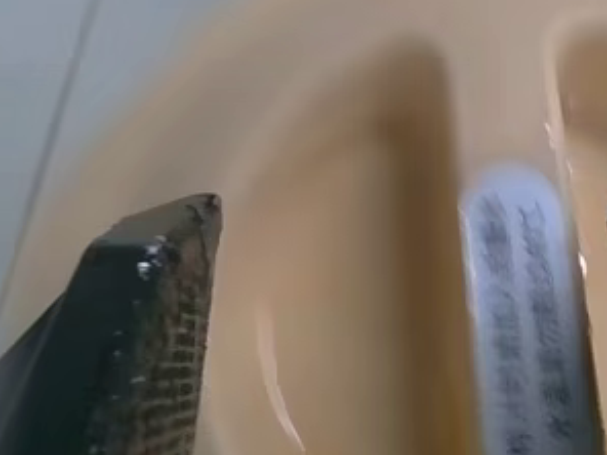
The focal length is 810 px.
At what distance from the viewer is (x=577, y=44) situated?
0.117 m

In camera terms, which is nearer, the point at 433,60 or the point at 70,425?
the point at 70,425

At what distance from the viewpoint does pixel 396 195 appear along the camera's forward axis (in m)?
0.127

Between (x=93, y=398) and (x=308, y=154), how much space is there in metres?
0.069

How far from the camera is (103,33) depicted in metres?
0.374

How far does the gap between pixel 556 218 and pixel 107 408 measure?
2.38 inches

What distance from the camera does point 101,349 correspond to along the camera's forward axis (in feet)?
0.221

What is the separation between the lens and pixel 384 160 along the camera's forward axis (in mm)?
129

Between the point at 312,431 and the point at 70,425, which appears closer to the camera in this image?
the point at 70,425

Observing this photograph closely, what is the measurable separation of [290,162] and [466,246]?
0.034 m

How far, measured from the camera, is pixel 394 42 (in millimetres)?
121

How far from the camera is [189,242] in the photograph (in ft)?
0.282

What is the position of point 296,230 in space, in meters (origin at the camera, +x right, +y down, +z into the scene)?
(-0.001, 0.000, 0.126)

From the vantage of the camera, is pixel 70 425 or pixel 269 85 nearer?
pixel 70 425

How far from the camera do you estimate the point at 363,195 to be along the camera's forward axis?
12.9 centimetres

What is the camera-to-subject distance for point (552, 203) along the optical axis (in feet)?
0.332

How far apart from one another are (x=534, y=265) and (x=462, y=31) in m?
0.040

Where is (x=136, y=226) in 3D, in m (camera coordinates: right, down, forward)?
(-0.018, 0.000, 0.087)

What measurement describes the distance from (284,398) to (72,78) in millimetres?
282

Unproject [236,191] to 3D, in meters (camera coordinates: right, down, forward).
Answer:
(-0.010, -0.005, 0.118)
